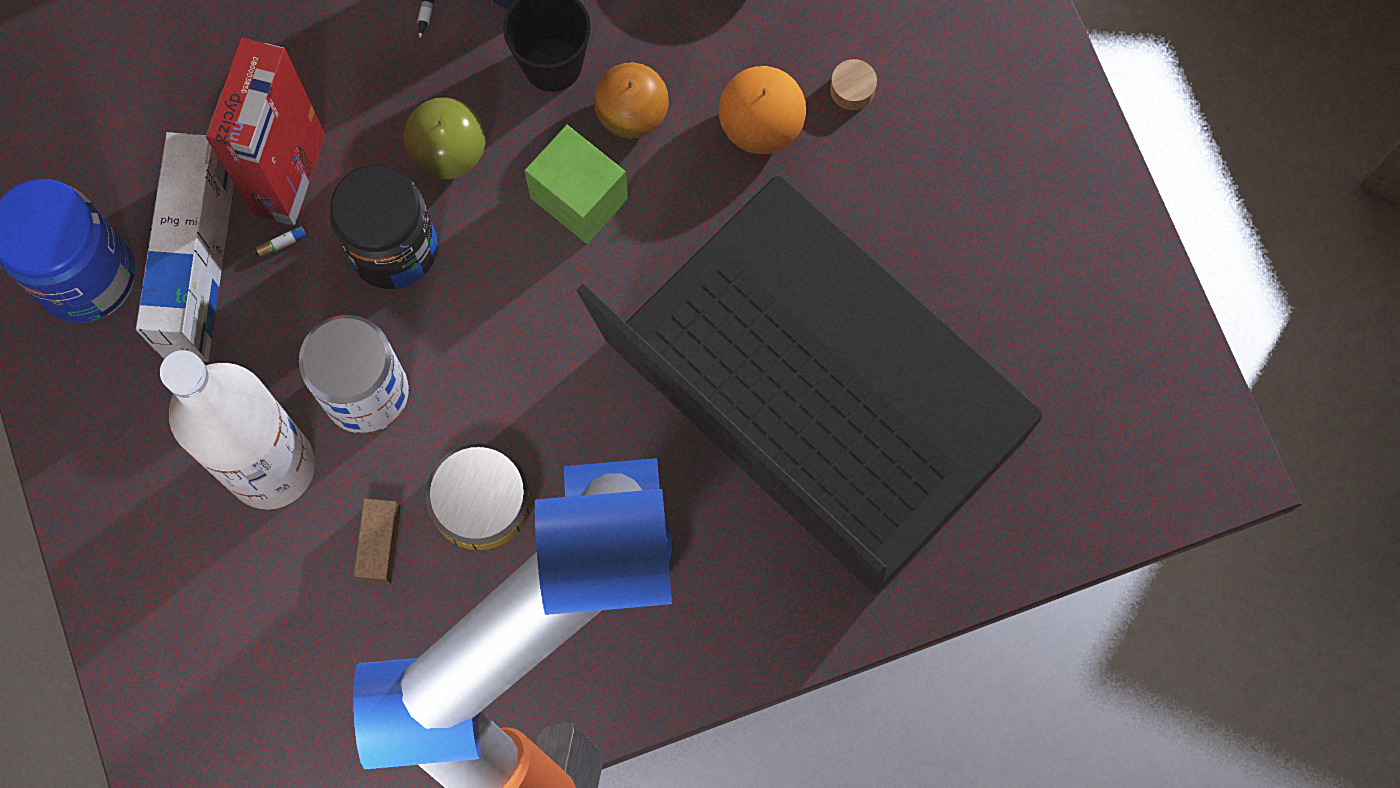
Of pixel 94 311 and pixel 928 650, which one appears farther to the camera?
pixel 928 650

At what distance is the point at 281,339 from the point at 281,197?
0.12m

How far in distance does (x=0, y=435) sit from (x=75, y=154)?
86.1cm

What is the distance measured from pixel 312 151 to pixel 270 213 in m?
0.07

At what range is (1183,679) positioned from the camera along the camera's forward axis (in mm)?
2421

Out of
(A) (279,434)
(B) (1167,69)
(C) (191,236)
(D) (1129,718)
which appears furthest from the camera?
(B) (1167,69)

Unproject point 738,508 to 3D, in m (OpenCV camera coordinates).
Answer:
(0.032, 0.096, 1.663)

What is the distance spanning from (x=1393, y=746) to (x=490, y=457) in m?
1.32

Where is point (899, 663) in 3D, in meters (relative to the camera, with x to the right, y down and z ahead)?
(0.244, 0.330, 2.424)

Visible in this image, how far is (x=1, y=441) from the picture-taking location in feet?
8.16

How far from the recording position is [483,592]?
5.394 ft

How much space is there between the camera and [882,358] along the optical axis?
168.5cm

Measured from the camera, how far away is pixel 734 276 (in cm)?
170.2

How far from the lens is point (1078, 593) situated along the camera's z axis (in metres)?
2.45

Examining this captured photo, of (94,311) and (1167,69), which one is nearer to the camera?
(94,311)

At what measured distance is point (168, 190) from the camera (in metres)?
1.64

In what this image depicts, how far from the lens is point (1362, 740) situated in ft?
7.88
